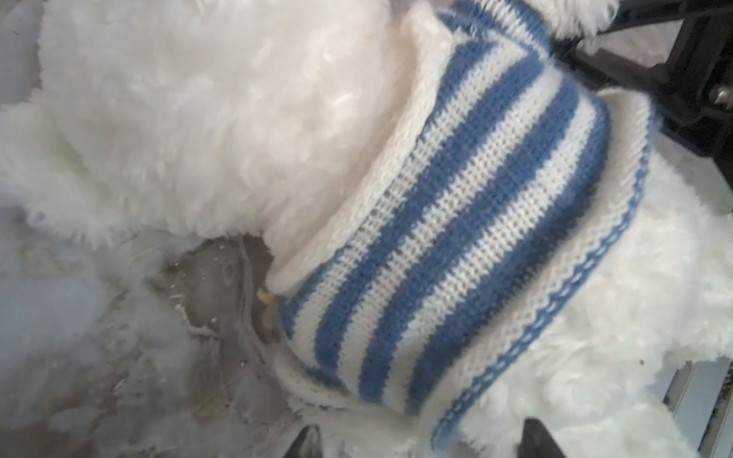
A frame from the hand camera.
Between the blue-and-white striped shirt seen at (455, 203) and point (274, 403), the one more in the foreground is the blue-and-white striped shirt seen at (455, 203).
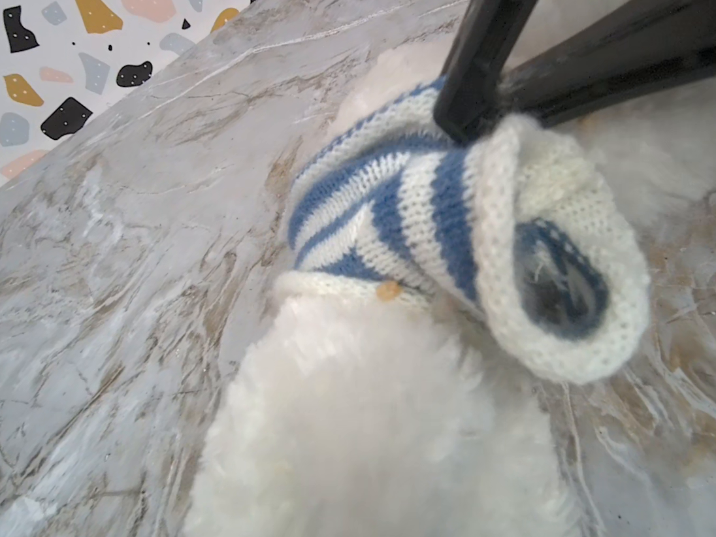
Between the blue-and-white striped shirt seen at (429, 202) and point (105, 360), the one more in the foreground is the blue-and-white striped shirt seen at (429, 202).
